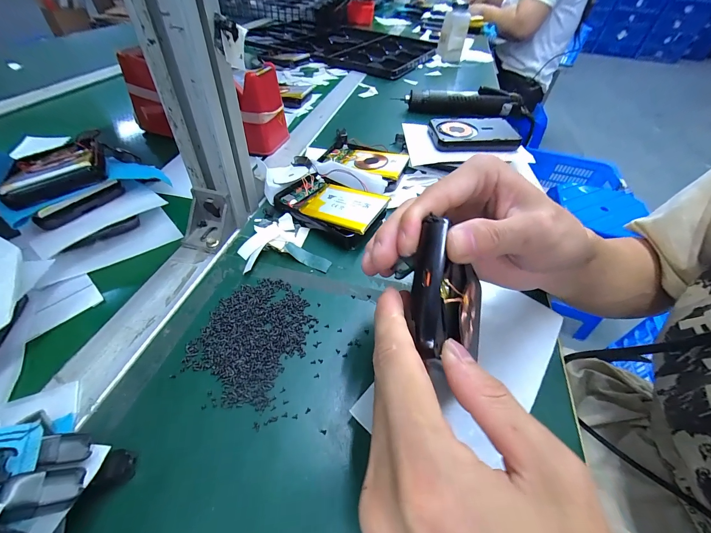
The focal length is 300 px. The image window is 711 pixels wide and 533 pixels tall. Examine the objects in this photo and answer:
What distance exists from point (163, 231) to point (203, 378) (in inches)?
6.70

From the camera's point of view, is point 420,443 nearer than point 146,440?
Yes

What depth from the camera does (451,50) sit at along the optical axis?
0.785 metres

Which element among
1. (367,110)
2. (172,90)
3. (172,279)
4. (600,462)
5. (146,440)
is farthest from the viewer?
(367,110)

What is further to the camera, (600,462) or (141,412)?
(600,462)

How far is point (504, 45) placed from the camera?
126.3cm

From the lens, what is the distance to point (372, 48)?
80.6cm

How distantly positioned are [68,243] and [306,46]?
819 mm

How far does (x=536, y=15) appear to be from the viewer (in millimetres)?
1128

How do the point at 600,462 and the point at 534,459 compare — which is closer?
the point at 534,459

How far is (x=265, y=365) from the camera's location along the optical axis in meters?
0.207

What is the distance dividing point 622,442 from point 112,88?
0.883 metres

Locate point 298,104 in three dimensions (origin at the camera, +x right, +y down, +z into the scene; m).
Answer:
(-0.100, -0.282, 0.523)

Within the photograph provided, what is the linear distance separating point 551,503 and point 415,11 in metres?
1.523

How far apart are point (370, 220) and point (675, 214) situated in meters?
0.280

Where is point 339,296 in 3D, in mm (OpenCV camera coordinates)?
(-13, 25, 253)

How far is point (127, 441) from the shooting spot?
6.76 inches

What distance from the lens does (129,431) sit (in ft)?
0.573

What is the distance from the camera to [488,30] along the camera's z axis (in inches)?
46.05

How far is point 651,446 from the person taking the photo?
0.300m

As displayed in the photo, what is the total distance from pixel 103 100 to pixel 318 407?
642 millimetres

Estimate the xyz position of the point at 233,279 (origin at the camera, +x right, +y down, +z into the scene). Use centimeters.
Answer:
(-10.5, 1.1, 25.8)

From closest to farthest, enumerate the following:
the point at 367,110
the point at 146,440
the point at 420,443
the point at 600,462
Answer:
the point at 420,443 < the point at 146,440 < the point at 600,462 < the point at 367,110
